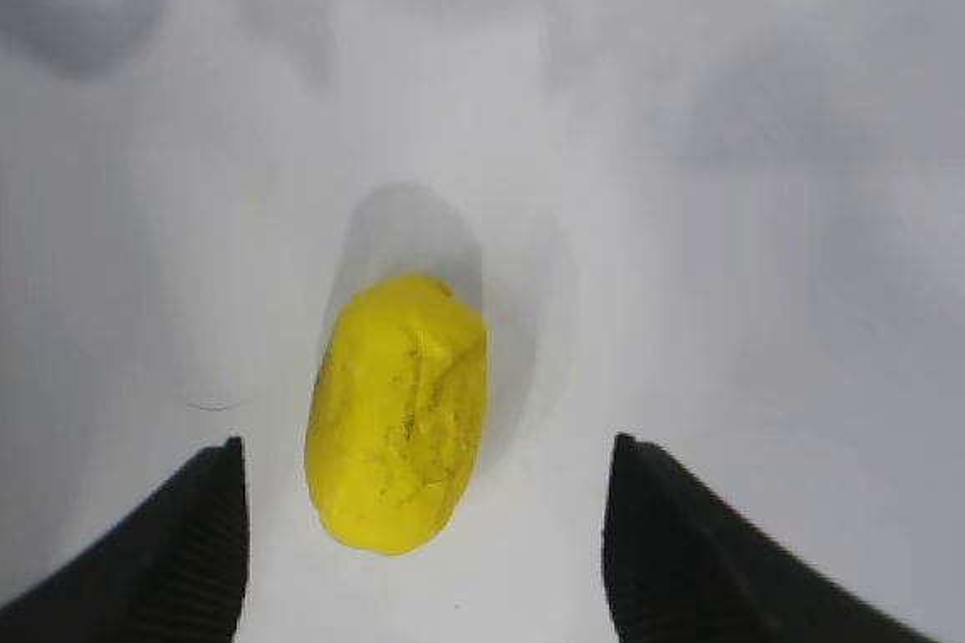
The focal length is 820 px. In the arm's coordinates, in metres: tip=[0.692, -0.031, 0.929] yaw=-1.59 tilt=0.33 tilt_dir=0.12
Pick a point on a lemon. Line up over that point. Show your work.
Lemon: at (398, 410)
Going straight down, the gripper lands at: (432, 407)
Gap right in the image: about -0.007 m
Gap up in the image: about 0.000 m
Image right, in the arm's axes = (cos(yaw), sin(yaw)) = (cos(-1.59), sin(-1.59)) = (-0.019, -1.000)
Image up, in the arm's axes = (-sin(yaw), cos(yaw)) = (1.000, -0.019)
Move = gap right * image right + gap up * image up = -0.007 * (-0.019, -1.000) + 0.000 * (1.000, -0.019) = (0.000, 0.007) m
Target = tip + move = (0.692, -0.031) + (0.000, 0.007) = (0.692, -0.024) m
Length of the move = sqrt(0.000^2 + 0.007^2) = 0.007 m
Already lined up (within 0.02 m)? 0.007 < 0.02, so yes
